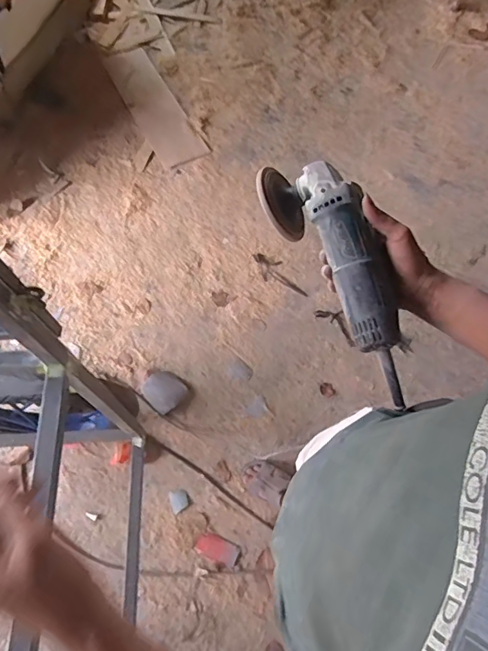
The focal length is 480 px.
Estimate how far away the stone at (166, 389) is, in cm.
159.0
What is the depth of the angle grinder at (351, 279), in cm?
58.3
